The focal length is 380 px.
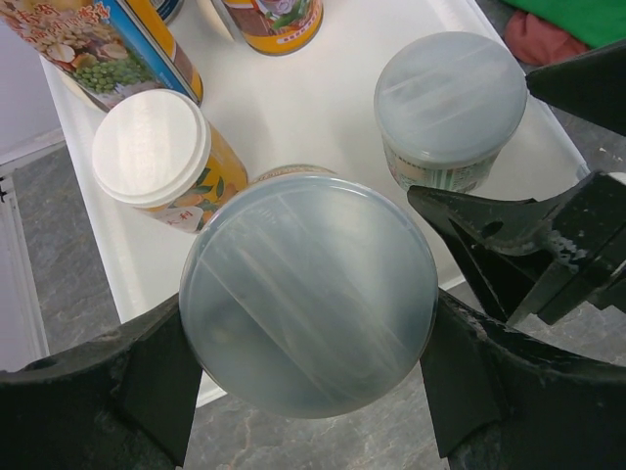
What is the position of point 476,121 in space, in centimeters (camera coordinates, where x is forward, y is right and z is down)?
(16.6, 6.9, -4.9)

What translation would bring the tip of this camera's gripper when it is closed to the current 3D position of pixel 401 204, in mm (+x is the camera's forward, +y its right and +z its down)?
(86, 53, -38)

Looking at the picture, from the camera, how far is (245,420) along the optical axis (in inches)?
20.82

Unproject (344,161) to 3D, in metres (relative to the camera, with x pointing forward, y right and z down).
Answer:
(0.248, 0.017, -0.047)

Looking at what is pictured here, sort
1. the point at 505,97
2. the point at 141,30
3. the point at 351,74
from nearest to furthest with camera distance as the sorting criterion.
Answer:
the point at 505,97
the point at 141,30
the point at 351,74

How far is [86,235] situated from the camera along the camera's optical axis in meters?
0.626

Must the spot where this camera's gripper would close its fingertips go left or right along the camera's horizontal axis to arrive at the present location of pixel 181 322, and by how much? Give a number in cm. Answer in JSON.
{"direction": "left", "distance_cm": 3.7}

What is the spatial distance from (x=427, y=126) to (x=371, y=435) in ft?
1.481

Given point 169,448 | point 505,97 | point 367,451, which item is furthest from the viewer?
point 367,451

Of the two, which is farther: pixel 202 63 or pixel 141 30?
pixel 202 63

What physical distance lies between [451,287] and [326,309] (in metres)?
0.133

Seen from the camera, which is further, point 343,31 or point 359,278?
point 343,31

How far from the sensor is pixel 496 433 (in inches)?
2.87

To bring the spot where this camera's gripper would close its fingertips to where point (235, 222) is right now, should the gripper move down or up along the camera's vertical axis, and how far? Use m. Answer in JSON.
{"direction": "up", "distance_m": 0.022}

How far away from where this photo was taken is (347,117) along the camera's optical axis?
254 millimetres

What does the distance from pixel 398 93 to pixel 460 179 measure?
0.051 m

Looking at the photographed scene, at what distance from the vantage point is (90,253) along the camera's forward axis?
2.029 feet

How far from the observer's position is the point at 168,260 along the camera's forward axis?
253 millimetres

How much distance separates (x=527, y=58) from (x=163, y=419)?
2.051ft

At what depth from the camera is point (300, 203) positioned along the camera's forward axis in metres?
0.100

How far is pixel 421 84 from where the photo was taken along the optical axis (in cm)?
17.4

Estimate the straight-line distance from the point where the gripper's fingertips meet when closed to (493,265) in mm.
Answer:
72

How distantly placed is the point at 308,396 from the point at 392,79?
14.1 centimetres

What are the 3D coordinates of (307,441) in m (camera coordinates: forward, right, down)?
(0.510, -0.016, 0.278)

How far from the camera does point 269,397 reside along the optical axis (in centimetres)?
11.3

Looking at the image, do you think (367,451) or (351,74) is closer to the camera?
(351,74)

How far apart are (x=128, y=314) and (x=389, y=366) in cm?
19.8
